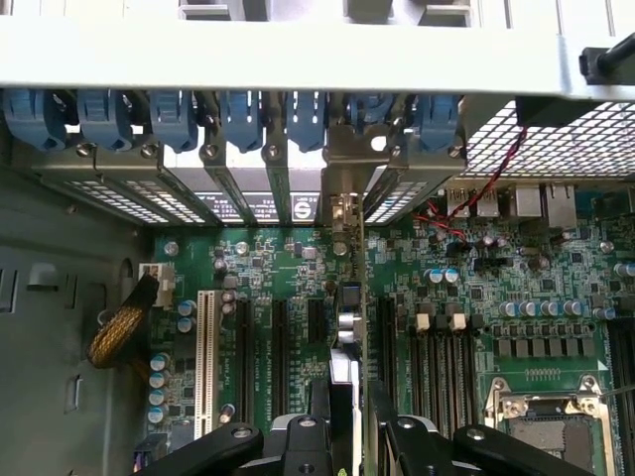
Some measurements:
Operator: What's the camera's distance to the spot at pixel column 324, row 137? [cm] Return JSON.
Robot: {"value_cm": 12.8}
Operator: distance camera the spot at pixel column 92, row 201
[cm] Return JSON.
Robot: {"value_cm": 16.6}
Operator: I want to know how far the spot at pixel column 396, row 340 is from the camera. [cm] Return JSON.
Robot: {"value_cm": 23.1}
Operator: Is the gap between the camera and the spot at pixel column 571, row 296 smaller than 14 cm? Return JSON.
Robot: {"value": false}
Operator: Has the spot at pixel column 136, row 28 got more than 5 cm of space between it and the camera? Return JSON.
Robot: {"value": true}
